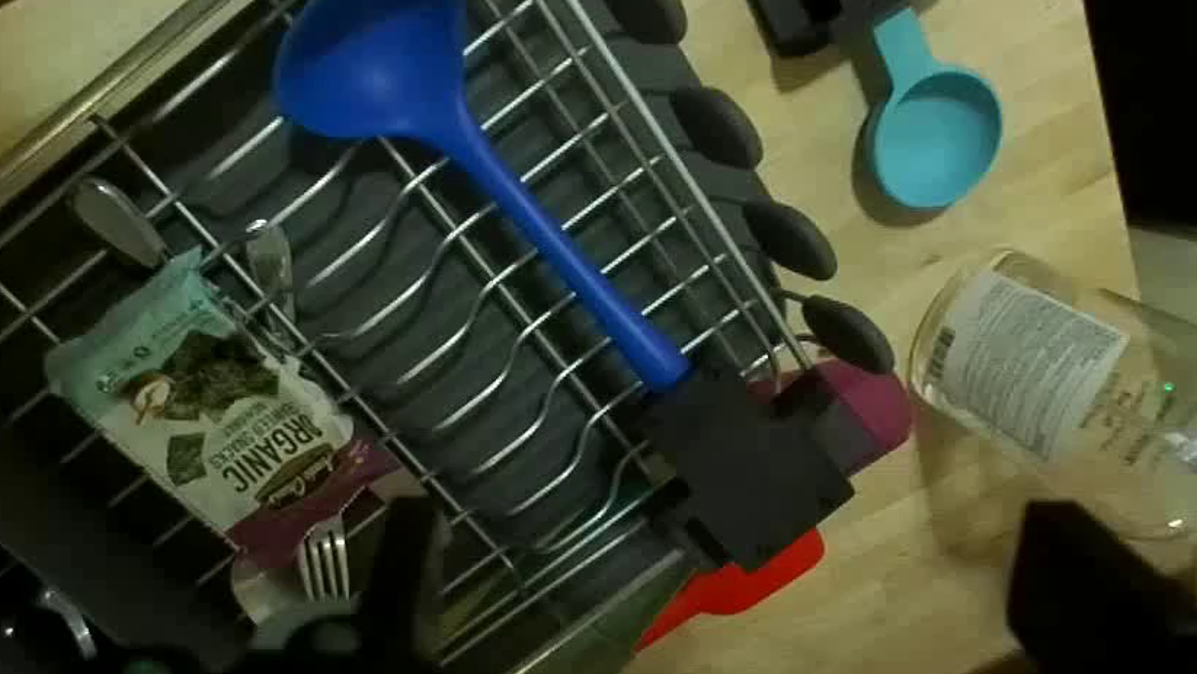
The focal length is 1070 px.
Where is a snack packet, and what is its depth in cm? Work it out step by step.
Position in the image: (205, 406)
Endpoints: (114, 307), (316, 522)
Span in pixels = √((316 − 114)² + (522 − 307)²) = 295 px
Actual span ≈ 13.3 cm
Depth = focal length × actual span ÷ span in pixels = 1070 × 13.3 ÷ 295 = 48.2 cm
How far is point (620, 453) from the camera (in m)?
0.57
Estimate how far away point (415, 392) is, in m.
0.54
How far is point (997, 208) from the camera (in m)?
0.59
